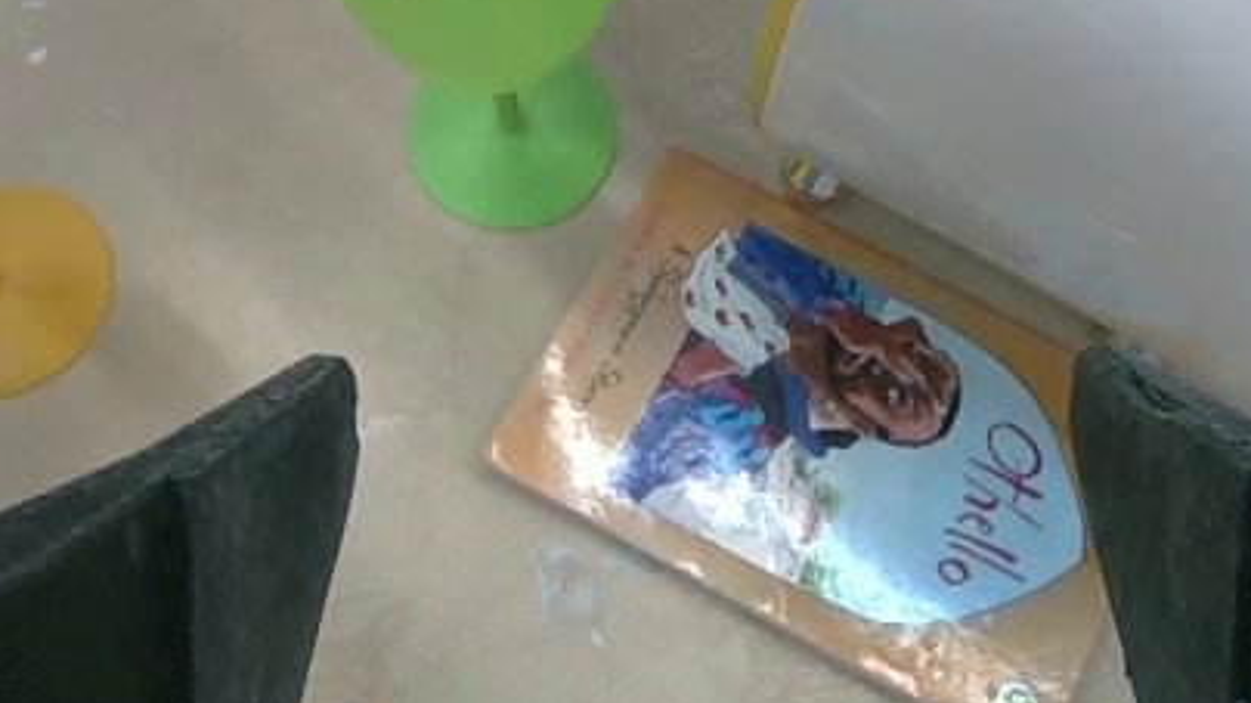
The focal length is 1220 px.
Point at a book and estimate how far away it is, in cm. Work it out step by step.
Pixel: (797, 419)
Opposite edges: (761, 615), (947, 286)
Apparent size = √((947 - 761)² + (615 - 286)²) = 378 px
True size ≈ 12.8 cm
Depth = focal length × true size / apparent size = 1220 × 12.8 / 378 = 41.3 cm
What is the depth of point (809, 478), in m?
0.394
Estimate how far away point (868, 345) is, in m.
0.413
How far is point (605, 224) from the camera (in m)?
0.428
